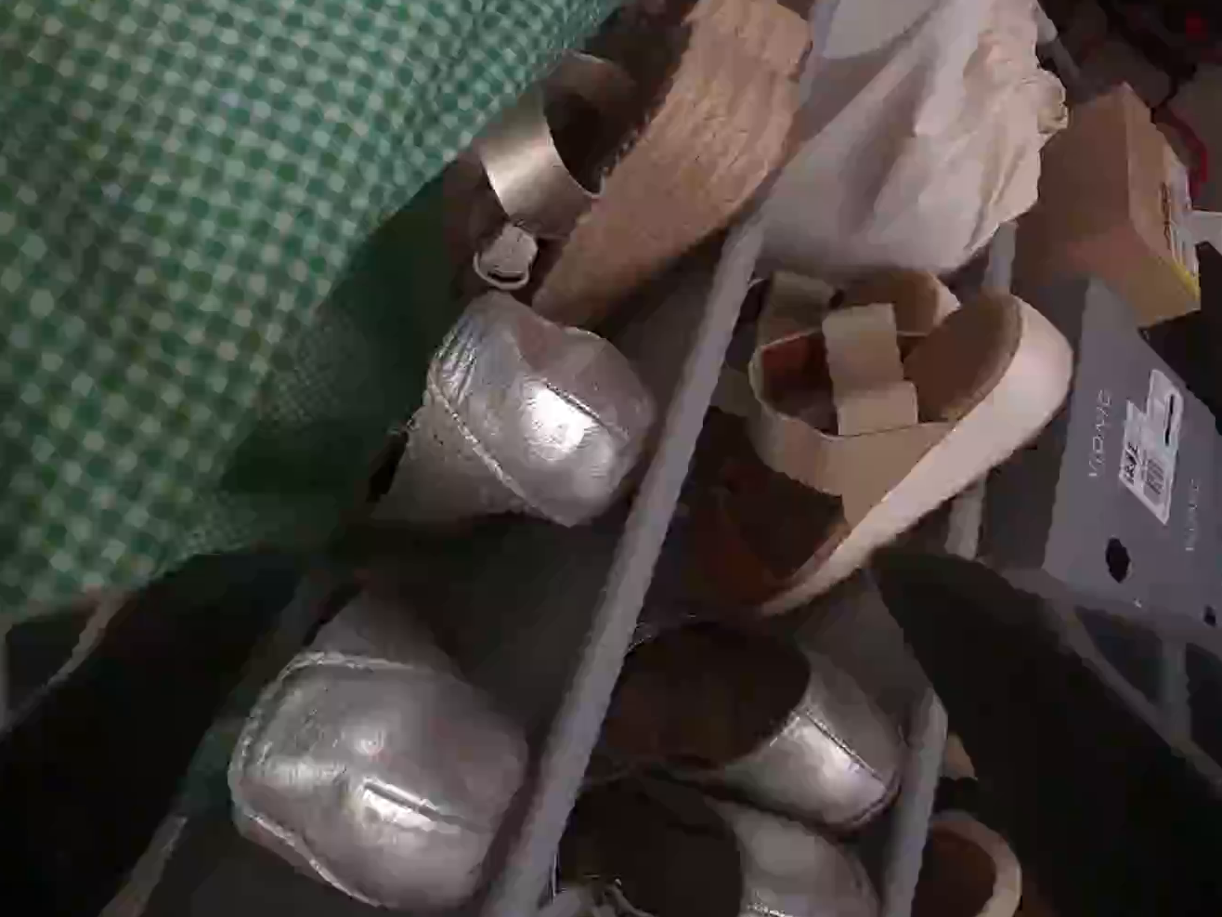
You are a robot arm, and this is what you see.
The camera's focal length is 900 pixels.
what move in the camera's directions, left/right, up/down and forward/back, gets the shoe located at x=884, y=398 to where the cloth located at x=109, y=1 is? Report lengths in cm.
22.3 centimetres left, 9.5 centimetres up, 22.3 centimetres back

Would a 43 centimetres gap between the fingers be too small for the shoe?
no

